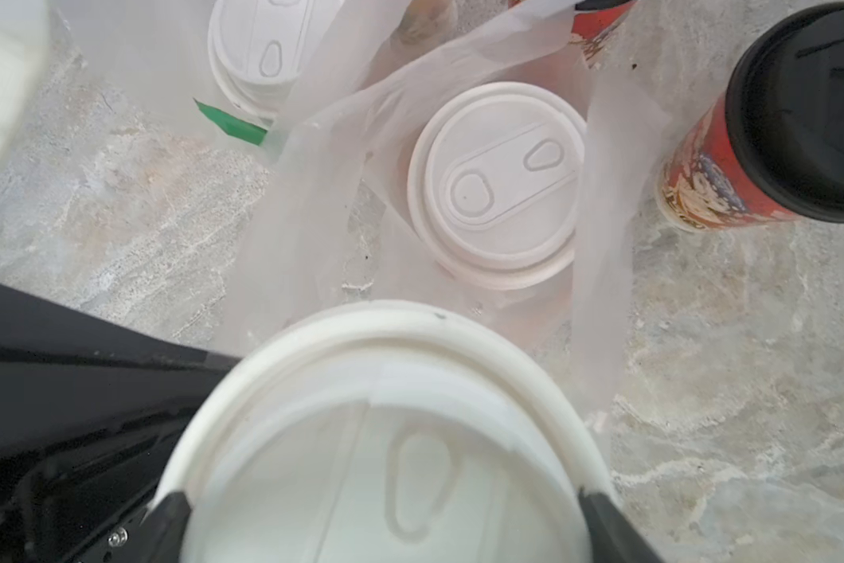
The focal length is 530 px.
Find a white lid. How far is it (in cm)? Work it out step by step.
Position in the image: (492, 192)
Edge pixels: (410, 175), (577, 193)
Size in the image = sqrt((577 - 410)^2 + (193 - 175)^2) = 168 px
Actual size ≈ 7.8 cm
Depth = focal length * actual size / size in the image = 530 * 7.8 / 168 = 24.6 cm
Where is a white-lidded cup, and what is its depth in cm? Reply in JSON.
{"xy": [280, 0], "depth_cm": 27.2}
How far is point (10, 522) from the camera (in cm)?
11.9
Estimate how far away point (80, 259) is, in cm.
47.3
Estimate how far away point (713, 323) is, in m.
0.38
